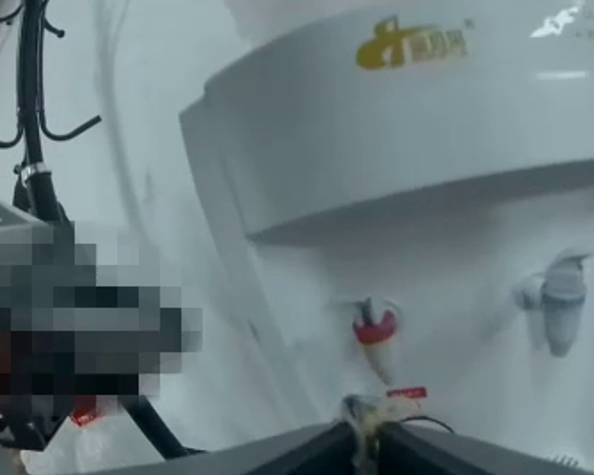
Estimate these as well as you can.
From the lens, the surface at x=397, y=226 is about 17.0 centimetres away.
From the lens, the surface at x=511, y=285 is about 14.4 centimetres away.
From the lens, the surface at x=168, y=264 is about 61.0 centimetres away.
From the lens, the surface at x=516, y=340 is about 14.7 centimetres away.
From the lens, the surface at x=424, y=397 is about 18.2 centimetres away.
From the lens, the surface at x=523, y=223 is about 13.5 centimetres away.
